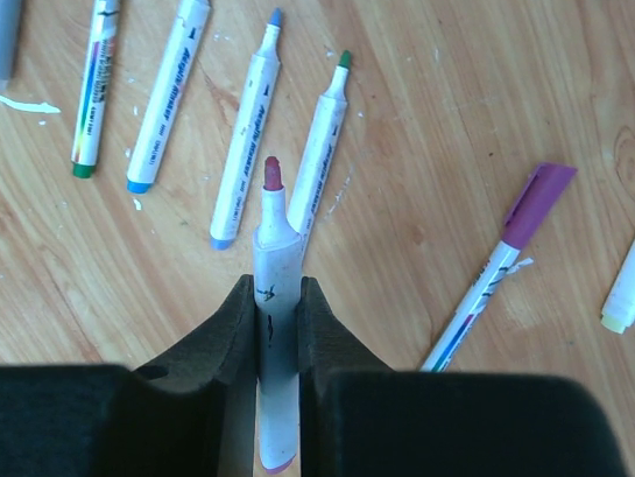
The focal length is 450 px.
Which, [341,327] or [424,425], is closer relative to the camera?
[424,425]

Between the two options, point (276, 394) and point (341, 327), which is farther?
point (276, 394)

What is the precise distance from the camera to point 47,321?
0.839ft

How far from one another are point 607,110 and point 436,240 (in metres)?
0.091

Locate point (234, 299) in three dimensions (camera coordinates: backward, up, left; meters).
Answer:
(-0.121, -0.016, 0.022)

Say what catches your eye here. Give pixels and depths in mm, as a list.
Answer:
- white marker (270, 245): 109 mm

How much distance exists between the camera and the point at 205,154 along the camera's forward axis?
0.217 m

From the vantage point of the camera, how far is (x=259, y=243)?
11.0cm

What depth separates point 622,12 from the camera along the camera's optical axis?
183mm

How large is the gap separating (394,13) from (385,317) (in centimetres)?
14.4

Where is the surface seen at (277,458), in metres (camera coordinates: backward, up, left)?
(-0.140, -0.068, 0.012)

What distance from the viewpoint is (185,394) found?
1.76 inches

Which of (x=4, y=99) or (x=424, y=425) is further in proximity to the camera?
(x=4, y=99)

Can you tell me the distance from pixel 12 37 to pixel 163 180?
9.3 centimetres

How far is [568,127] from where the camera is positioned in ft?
0.653

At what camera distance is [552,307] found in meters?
0.227

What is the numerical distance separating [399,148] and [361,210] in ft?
0.111

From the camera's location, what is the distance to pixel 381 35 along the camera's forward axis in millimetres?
193
